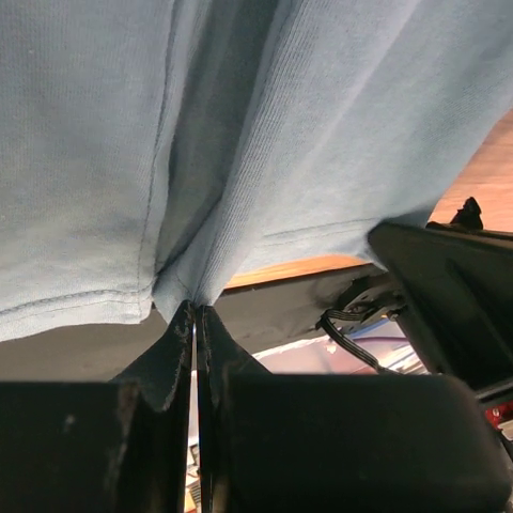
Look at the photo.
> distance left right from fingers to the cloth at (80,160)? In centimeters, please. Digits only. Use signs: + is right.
-2.8
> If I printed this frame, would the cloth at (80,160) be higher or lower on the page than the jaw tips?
higher
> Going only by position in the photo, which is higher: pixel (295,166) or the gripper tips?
pixel (295,166)
